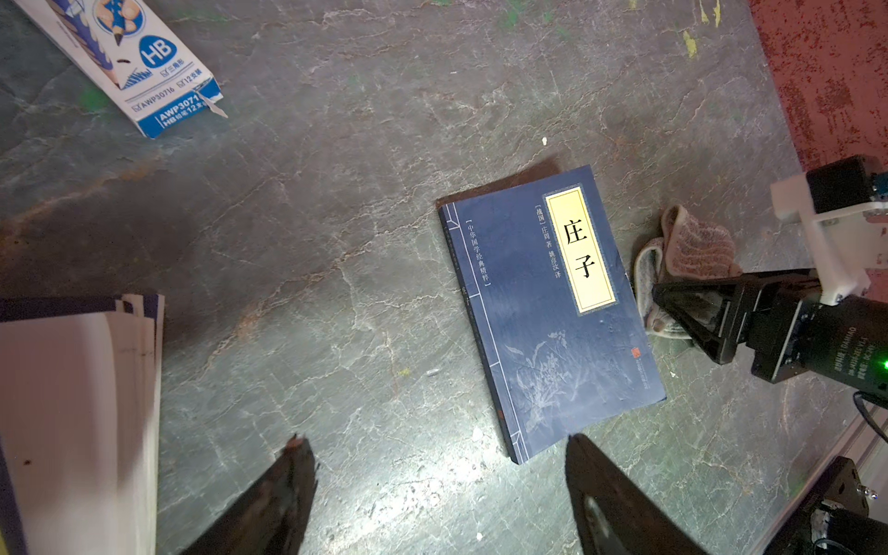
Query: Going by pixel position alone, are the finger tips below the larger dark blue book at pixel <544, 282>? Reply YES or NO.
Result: YES.
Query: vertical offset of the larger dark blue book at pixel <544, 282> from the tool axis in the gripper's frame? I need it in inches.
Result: Shift 1.2 inches down.
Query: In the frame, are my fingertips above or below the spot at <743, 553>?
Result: In the frame, the fingertips are above the spot at <743, 553>.
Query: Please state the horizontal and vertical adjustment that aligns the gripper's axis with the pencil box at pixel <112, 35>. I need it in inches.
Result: Go 7.0 inches left and 4.7 inches up.
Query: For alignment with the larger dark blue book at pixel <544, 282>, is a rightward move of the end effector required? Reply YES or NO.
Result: YES.
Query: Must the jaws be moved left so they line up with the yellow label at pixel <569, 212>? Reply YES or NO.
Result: NO.
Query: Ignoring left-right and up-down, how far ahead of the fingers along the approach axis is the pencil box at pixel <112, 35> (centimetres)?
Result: Roughly 14.3 centimetres.
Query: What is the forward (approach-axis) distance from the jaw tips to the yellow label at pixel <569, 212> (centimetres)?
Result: Still 19.5 centimetres.
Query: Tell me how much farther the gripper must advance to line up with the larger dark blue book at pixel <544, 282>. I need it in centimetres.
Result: 16.0 centimetres or so.
